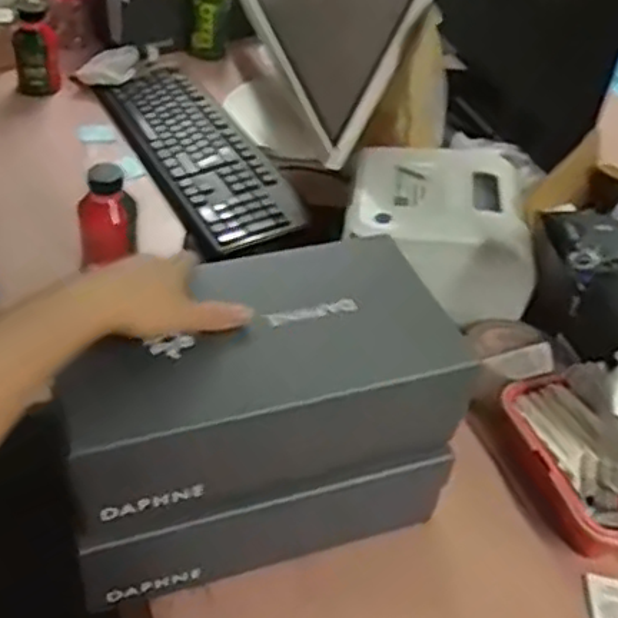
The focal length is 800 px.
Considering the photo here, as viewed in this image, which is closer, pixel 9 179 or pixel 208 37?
pixel 9 179

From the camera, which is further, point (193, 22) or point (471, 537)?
point (193, 22)

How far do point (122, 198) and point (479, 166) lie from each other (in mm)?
398

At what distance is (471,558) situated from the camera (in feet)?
2.266

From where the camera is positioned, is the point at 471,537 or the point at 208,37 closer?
the point at 471,537

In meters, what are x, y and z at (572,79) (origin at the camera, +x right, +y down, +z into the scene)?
(0.305, -0.267, 0.931)

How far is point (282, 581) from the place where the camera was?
2.189 feet

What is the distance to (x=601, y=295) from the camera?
2.584 ft

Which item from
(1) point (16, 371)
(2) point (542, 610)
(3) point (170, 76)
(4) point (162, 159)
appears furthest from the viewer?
(3) point (170, 76)

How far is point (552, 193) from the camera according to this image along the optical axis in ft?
2.826

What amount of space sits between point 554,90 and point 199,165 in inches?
17.97

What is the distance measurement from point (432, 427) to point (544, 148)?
49.4 centimetres

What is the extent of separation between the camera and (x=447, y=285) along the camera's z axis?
33.28 inches

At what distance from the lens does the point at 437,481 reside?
2.229 ft

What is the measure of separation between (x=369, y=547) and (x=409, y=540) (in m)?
0.034

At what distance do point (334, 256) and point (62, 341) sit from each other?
10.09 inches

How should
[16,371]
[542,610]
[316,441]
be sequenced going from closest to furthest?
[16,371], [316,441], [542,610]

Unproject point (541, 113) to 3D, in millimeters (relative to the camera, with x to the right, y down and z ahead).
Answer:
(286, -242, 993)

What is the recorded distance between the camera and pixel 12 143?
115.8cm

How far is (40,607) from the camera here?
130.6 cm

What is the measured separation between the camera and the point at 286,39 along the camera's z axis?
3.942 ft

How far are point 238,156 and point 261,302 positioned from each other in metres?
0.492

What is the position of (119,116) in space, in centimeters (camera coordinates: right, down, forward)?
(-27.7, -28.1, 113.5)
